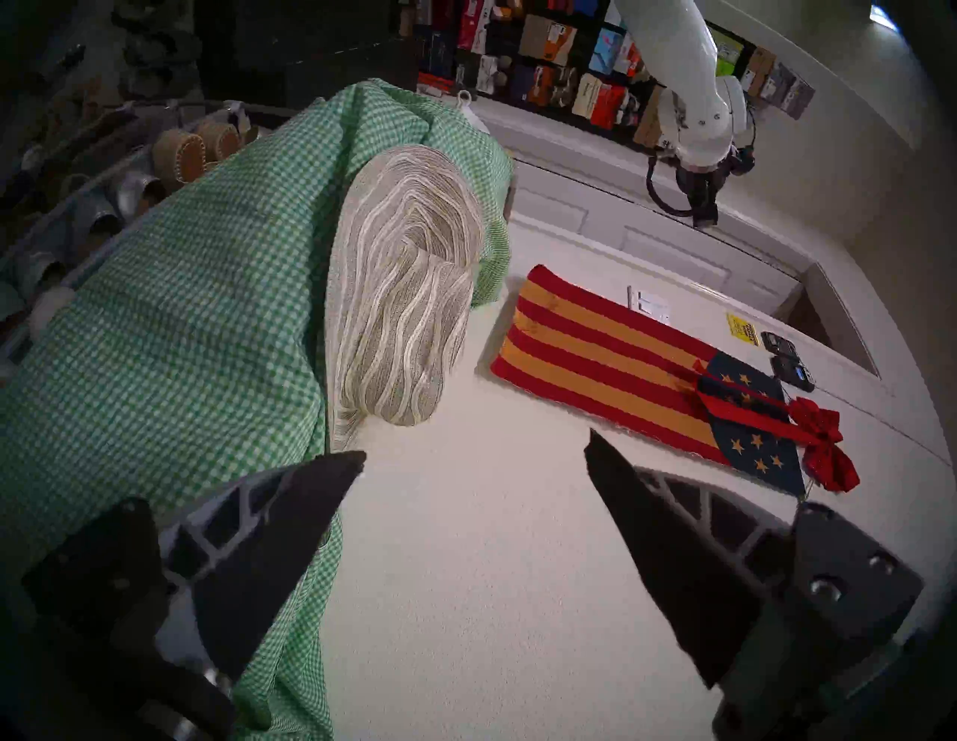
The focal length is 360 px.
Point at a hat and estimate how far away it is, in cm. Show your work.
Position in the image: (403, 291)
Opposite edges: (385, 420), (417, 145)
Span in the image = √((417 - 385)² + (420 - 145)²) = 277 px
Real span ≈ 26.0 cm
Depth = focal length · real span / span in the image = 360 · 26.0 / 277 = 33.8 cm
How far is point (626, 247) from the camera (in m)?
1.72
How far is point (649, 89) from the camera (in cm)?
153.2
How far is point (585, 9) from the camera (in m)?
1.36
